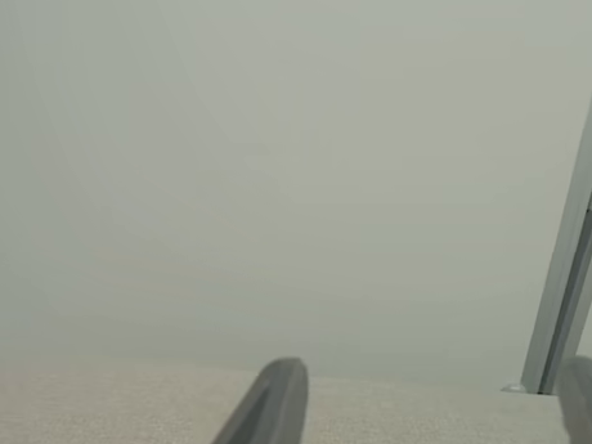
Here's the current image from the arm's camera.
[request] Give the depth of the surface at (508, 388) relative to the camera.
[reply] approximately 83.7cm
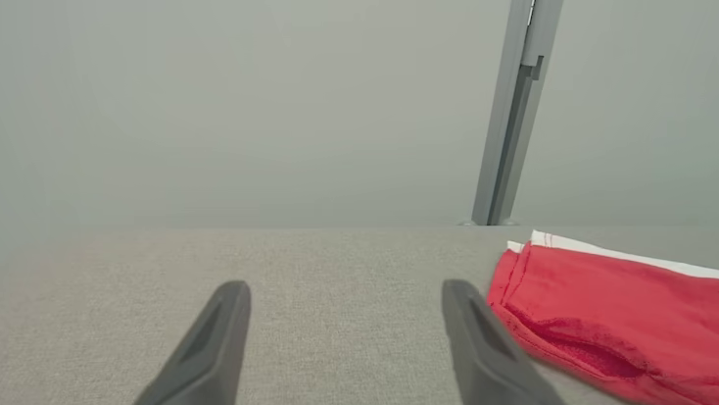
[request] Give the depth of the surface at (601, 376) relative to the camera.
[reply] approximately 26.4cm
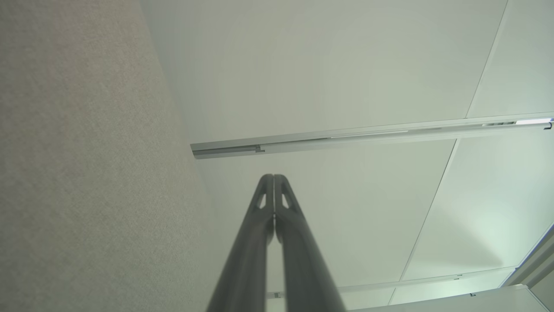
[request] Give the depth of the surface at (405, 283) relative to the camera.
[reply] approximately 129.9cm
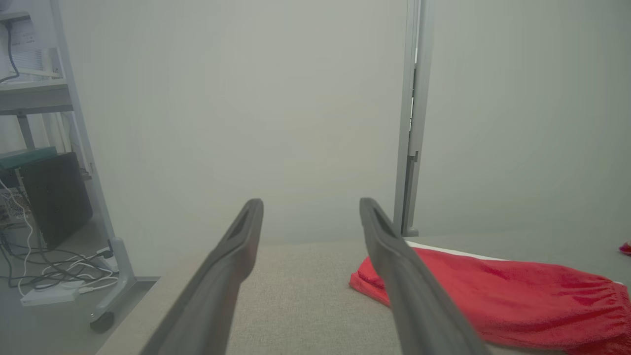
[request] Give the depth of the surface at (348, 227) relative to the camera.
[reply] approximately 85.8cm
